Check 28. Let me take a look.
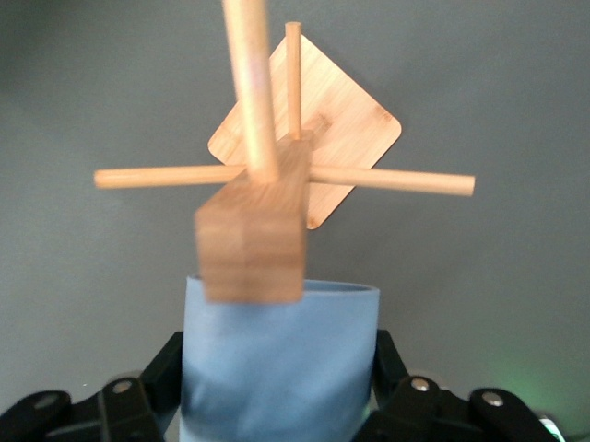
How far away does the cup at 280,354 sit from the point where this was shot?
approximately 109 mm
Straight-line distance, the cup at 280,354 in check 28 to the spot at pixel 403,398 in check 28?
approximately 38 mm
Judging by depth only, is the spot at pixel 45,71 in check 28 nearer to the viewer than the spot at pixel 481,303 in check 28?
yes
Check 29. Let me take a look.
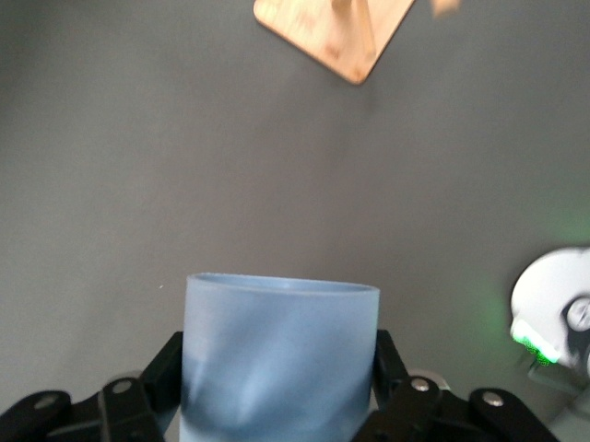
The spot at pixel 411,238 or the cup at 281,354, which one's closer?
the cup at 281,354
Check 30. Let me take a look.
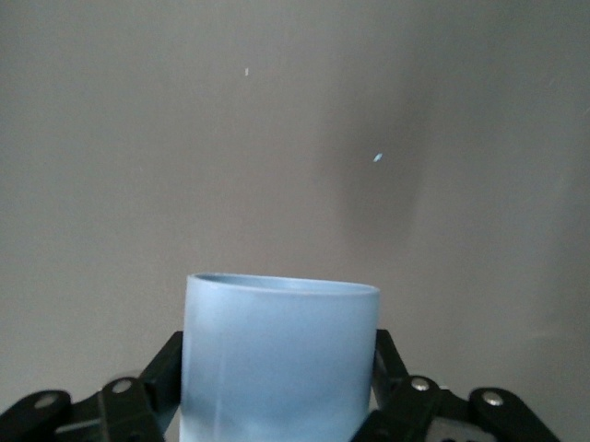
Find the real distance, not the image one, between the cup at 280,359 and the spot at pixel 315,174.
approximately 270 mm
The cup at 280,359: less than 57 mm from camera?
no
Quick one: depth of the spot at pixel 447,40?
approximately 349 mm
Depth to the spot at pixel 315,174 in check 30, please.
approximately 359 mm
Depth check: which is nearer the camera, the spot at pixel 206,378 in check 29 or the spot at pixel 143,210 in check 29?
the spot at pixel 206,378 in check 29
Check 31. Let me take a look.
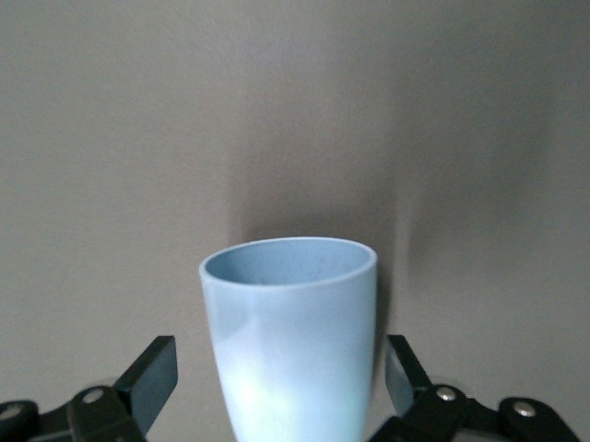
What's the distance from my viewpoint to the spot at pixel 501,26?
approximately 187 mm
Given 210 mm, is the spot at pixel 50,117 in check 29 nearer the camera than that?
no
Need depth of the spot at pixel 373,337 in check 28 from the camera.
approximately 131 mm
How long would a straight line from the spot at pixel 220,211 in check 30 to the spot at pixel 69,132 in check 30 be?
approximately 167 mm
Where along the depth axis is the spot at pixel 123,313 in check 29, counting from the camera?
approximately 579 mm
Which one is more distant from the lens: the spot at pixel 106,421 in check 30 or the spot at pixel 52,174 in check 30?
the spot at pixel 52,174 in check 30
